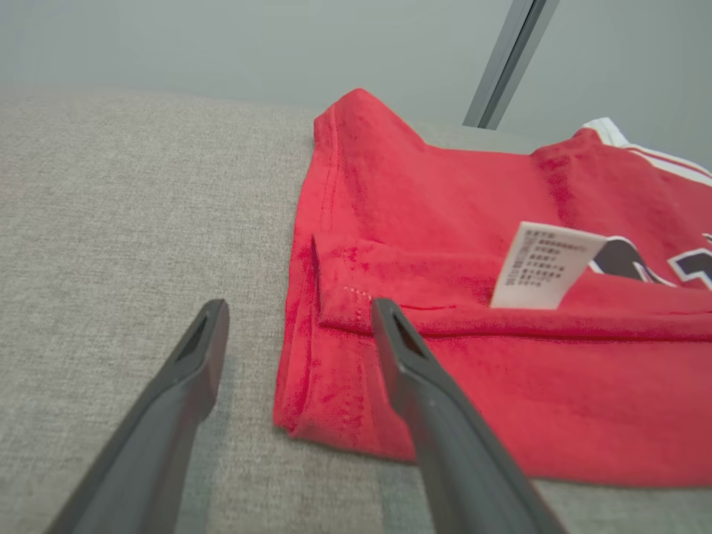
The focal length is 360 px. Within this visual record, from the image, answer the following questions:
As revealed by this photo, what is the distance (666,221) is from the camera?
0.21 meters

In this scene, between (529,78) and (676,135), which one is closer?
(529,78)

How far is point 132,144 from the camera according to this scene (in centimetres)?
20.1

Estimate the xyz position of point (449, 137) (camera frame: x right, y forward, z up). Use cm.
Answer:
(7.1, 29.1, 9.9)

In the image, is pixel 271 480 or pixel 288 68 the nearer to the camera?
pixel 271 480

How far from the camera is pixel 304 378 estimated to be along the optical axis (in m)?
0.10

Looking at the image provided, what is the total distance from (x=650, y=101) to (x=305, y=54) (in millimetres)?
557

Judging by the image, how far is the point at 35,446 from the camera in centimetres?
8.5

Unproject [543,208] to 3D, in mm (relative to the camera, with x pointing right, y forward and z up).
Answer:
(104, 217, 32)

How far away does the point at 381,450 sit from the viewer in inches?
3.94

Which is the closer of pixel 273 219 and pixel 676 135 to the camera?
pixel 273 219

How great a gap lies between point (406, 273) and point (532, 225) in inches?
1.64

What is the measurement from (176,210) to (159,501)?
0.14m

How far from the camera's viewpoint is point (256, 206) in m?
0.17

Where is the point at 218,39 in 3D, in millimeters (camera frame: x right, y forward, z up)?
(-190, 490, 317)

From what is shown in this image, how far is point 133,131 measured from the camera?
0.21 metres

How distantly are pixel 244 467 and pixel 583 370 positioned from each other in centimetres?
11.1

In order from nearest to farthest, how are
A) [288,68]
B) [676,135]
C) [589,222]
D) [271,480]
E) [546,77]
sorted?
[271,480] < [589,222] < [288,68] < [546,77] < [676,135]

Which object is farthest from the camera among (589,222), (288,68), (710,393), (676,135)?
(676,135)

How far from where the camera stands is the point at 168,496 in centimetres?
6.1

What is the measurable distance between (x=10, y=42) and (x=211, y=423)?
67.1cm

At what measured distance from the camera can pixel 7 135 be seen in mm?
190

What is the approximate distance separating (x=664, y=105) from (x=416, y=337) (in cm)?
78.4
